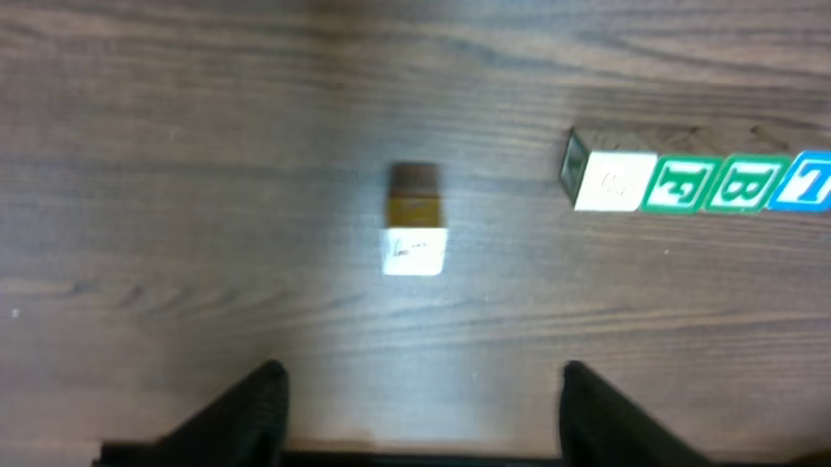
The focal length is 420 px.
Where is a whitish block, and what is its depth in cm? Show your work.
Position in the image: (413, 245)
Endpoints: (384, 252), (444, 252)
Span in the image = 444 - 384 = 60 px
Real span ~ 3.0 cm
Depth = focal length * real span / span in the image = 420 * 3.0 / 60 = 21.0 cm
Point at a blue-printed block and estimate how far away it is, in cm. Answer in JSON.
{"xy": [803, 192], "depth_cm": 19.4}
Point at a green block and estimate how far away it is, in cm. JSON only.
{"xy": [684, 174], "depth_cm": 18.9}
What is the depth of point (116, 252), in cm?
25.4
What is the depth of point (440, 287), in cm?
27.1
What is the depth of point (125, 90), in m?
0.196
